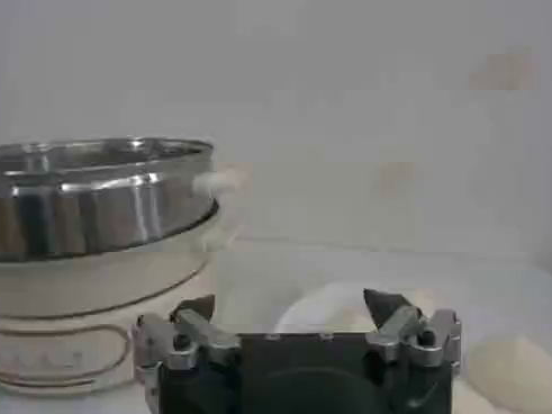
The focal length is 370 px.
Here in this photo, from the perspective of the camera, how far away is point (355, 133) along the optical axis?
65.9 centimetres

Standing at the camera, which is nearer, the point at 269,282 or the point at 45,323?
the point at 45,323

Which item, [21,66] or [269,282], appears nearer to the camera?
[269,282]

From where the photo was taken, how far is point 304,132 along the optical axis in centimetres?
68.0

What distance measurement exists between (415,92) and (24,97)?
0.796m

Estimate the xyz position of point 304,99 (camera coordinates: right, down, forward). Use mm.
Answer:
(50, -193, 662)

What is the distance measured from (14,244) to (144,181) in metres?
0.115

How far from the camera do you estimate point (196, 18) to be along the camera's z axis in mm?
662

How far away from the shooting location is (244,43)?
65.6 centimetres

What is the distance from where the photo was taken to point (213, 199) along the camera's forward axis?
39.7cm

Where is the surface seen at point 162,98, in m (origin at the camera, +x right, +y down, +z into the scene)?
(-0.224, -0.213, 0.721)

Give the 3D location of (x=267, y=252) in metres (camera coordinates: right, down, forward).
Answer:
(-0.017, 0.087, 0.705)

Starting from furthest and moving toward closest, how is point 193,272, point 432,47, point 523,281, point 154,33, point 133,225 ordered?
point 154,33, point 432,47, point 523,281, point 193,272, point 133,225

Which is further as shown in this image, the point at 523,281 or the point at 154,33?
the point at 154,33

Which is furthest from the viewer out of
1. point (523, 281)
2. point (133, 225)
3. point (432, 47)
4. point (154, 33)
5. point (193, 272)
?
point (154, 33)

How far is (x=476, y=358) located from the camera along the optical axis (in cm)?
36.0

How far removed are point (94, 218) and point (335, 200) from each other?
18.88 inches

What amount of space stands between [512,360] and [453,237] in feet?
1.139

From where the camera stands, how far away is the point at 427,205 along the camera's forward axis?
2.190 ft

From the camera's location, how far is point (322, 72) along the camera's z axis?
641 mm

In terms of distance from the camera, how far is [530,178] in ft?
2.019

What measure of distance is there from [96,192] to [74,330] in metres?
0.131

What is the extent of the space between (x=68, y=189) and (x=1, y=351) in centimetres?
18.3
